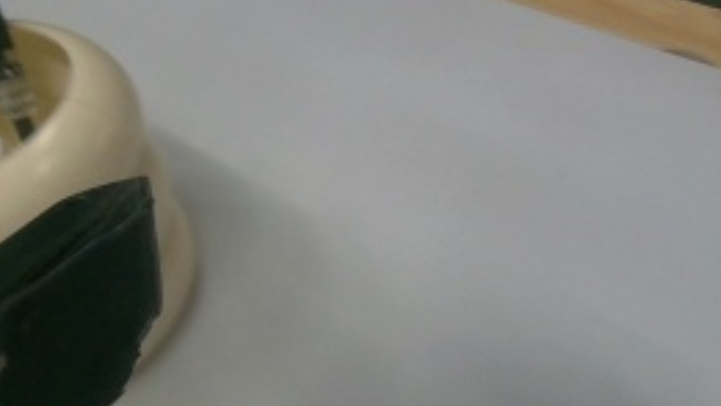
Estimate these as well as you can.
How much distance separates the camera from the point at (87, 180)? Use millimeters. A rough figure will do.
161mm.
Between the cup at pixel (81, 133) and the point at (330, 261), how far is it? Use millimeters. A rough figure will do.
112mm.
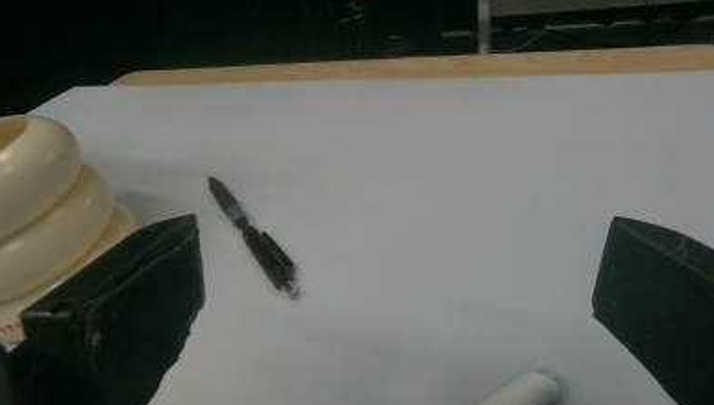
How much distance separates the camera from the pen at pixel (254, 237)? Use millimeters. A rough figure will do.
245mm.
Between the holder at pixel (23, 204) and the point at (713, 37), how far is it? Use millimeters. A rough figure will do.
2070mm.
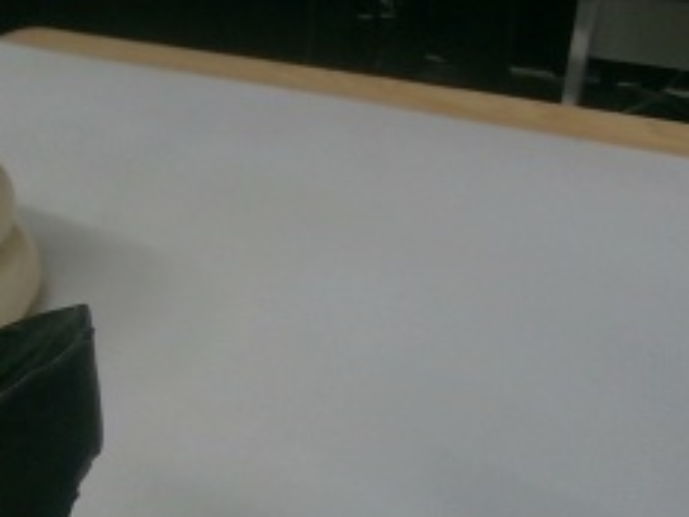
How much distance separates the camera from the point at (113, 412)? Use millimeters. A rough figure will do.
223mm.
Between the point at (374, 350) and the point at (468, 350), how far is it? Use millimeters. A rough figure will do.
36mm.
